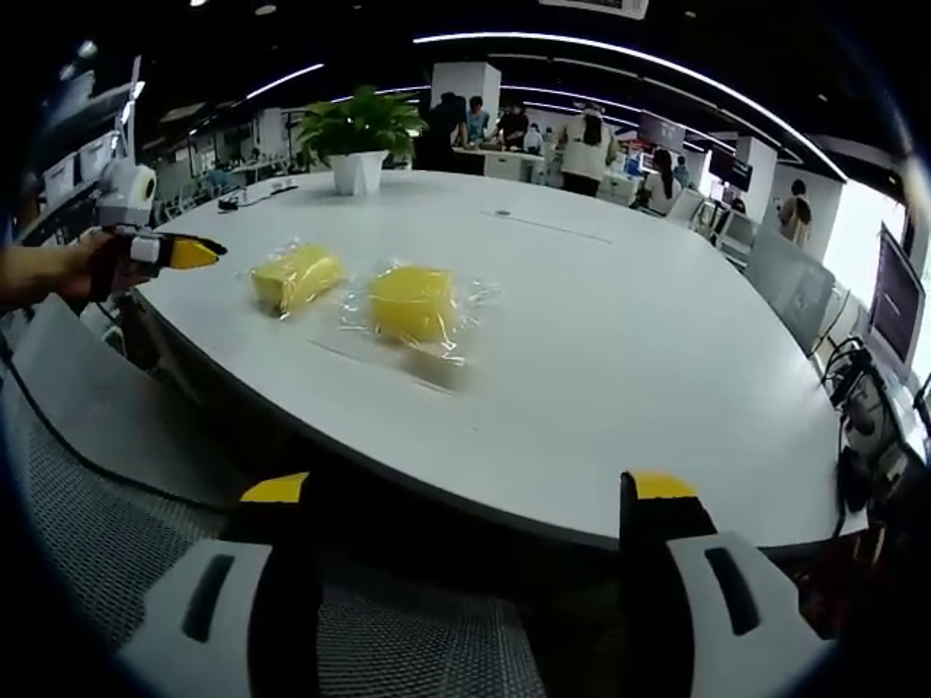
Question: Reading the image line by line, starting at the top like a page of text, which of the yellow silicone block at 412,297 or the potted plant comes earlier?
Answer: the potted plant

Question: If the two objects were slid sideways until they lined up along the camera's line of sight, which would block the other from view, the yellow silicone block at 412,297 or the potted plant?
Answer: the yellow silicone block

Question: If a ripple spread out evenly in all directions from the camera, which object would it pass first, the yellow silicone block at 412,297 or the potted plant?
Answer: the yellow silicone block

